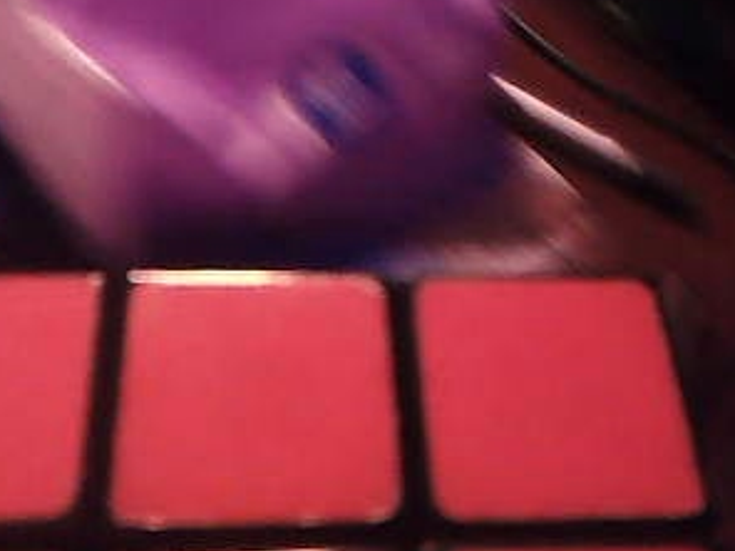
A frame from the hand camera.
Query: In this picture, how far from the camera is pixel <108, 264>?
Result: 298 millimetres.
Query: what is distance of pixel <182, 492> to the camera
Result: About 71 millimetres from the camera.
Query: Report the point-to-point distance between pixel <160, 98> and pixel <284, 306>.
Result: 192 millimetres or so.
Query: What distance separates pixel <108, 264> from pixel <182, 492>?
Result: About 235 millimetres.
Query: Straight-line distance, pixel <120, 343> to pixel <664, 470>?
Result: Somewhere around 37 millimetres.
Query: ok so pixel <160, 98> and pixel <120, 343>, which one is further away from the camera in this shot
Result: Pixel <160, 98> is further away.
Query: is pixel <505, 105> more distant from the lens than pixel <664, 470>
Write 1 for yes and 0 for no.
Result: 1
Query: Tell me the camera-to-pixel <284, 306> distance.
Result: The depth is 80 millimetres.
